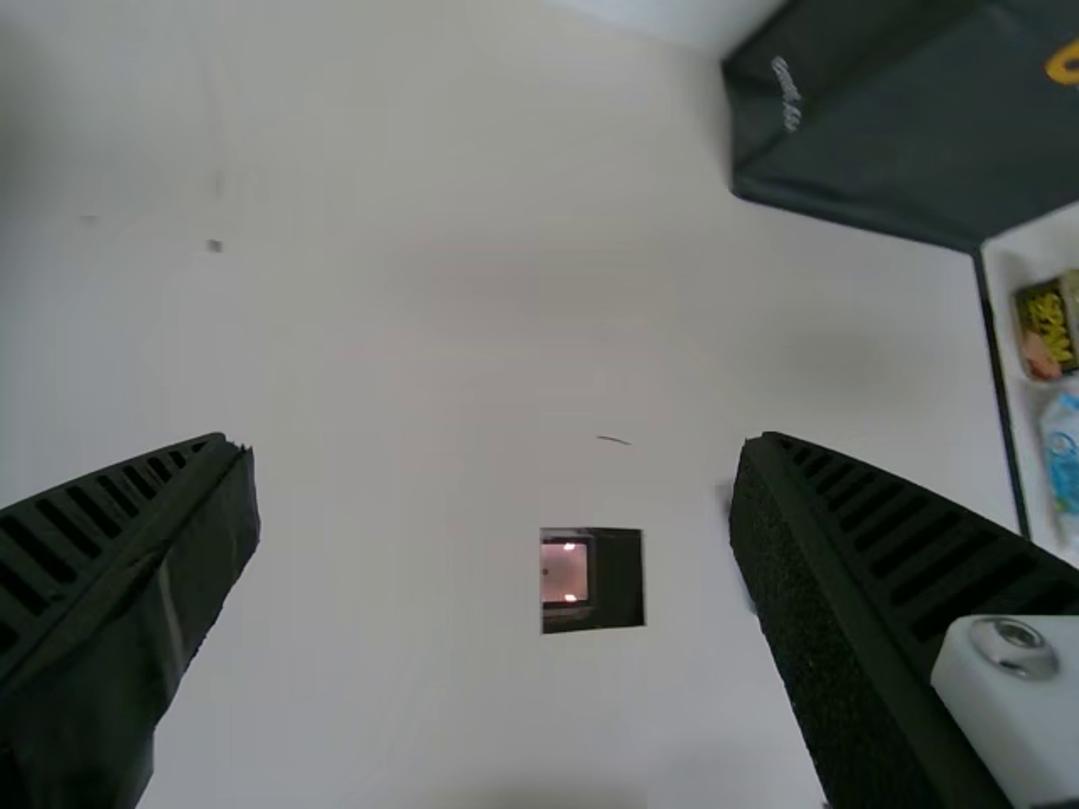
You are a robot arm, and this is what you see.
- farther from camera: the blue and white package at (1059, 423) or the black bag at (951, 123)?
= blue and white package
